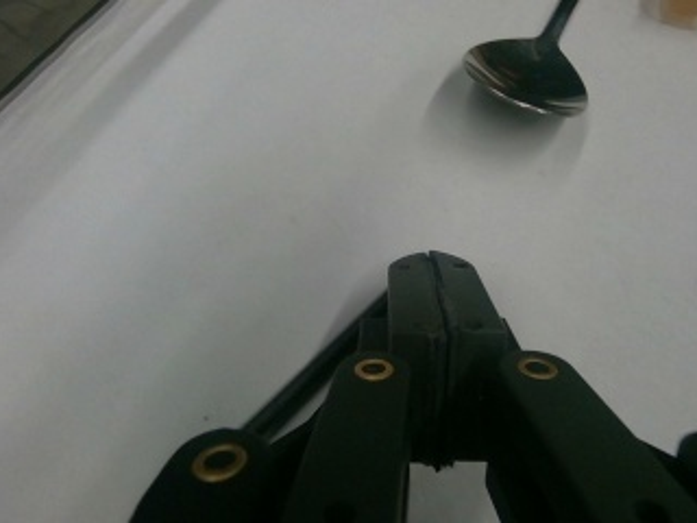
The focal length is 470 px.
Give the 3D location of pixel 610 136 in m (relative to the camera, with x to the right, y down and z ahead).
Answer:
(0.078, -0.037, 0.134)

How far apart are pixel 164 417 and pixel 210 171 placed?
6.4cm

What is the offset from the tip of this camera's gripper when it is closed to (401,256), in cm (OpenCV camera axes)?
(-0.4, -0.9, 0.9)

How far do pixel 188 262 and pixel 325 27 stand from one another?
0.088m

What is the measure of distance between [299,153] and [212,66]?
4.3 cm

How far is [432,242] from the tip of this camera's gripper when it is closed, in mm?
16

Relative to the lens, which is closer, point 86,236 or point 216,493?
point 216,493

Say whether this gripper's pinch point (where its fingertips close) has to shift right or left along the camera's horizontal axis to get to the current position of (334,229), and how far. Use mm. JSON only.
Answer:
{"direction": "left", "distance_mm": 22}

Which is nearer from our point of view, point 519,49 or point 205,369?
point 205,369

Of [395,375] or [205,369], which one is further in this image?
[205,369]

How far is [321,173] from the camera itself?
5.18 inches

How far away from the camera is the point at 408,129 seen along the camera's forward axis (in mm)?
137

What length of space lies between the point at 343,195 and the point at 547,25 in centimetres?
9.3

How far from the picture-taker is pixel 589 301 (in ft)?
0.376

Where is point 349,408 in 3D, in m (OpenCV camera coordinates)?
(0.000, 0.019, 0.061)

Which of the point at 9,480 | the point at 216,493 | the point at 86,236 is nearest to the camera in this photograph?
the point at 216,493

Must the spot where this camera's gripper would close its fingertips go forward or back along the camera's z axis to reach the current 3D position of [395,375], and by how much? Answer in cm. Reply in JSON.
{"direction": "back", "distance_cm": 4.6}

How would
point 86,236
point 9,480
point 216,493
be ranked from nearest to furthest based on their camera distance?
point 216,493, point 9,480, point 86,236

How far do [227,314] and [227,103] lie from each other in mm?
65

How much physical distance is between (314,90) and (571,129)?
0.077m

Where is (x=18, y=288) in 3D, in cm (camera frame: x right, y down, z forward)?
(-8.0, 0.7, 12.1)

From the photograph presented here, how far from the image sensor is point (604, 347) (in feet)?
0.360

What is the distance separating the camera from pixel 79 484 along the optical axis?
103 millimetres

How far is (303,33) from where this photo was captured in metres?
0.152

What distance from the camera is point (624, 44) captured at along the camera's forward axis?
148 mm

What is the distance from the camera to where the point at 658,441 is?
0.332 feet

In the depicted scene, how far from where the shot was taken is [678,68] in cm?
14.4
